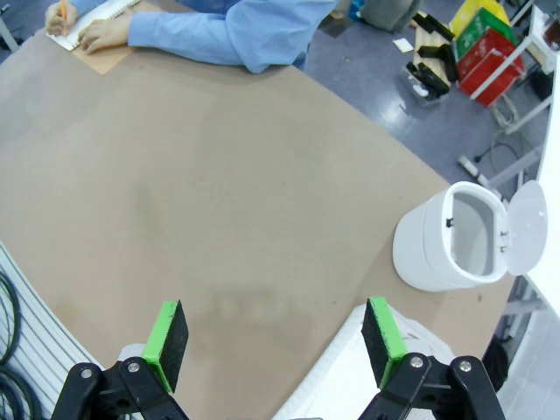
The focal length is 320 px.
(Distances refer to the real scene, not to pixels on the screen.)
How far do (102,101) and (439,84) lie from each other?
5.944ft

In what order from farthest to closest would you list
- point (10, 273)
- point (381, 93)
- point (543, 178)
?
point (381, 93)
point (543, 178)
point (10, 273)

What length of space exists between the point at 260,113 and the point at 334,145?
5.42 inches

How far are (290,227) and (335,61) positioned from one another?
1.616 meters

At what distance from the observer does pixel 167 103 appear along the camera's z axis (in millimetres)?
503

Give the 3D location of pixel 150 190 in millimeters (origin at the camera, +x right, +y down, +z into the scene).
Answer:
(-201, -41, 458)

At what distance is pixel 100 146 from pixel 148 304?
0.900 feet

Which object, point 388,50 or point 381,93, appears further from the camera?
point 388,50

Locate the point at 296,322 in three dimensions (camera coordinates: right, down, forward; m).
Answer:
(0.021, 0.150, 0.435)

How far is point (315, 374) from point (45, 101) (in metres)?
0.685

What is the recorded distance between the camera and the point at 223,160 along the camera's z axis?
1.597 ft

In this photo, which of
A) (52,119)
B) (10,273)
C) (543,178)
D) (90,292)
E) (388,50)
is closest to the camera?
(90,292)

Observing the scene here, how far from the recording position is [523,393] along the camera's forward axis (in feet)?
3.420

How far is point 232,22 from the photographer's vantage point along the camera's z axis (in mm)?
470

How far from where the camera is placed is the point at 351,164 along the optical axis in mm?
517

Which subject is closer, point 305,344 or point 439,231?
point 439,231

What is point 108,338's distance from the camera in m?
0.388

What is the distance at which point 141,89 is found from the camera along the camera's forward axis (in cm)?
50.5

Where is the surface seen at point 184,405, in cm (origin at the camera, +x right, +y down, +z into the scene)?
(-13.7, 26.6, 37.9)

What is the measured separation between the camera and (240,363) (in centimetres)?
40.8

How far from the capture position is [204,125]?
500 millimetres

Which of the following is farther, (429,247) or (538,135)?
(538,135)

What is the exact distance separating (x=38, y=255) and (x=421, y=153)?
1.757 m
